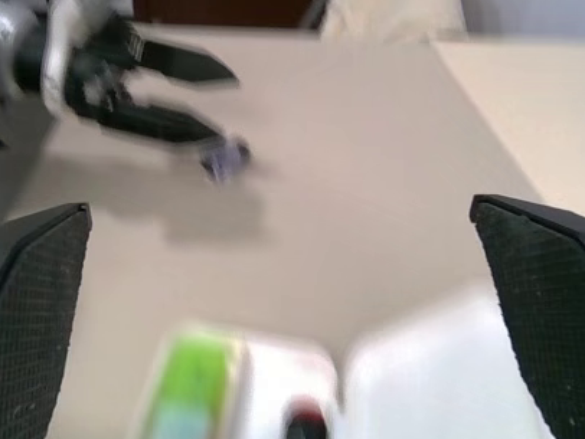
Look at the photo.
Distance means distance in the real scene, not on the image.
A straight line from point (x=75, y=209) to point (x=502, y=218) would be 2.9 inches long.
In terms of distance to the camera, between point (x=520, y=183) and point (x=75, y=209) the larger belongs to point (x=520, y=183).
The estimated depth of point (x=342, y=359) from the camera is 12.2 inches.
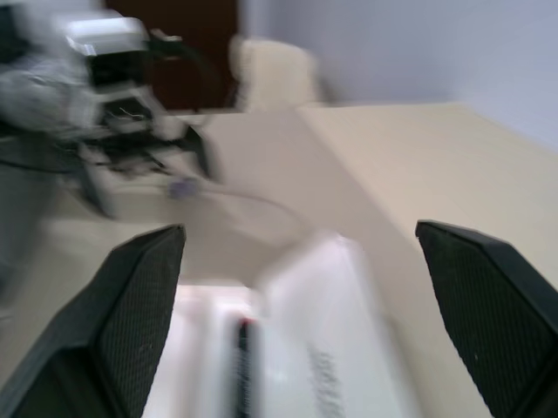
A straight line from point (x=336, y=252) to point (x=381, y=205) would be 8.1 inches long.
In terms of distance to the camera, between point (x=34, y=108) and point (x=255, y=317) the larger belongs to point (x=34, y=108).
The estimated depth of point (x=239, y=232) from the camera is 14.8 inches.
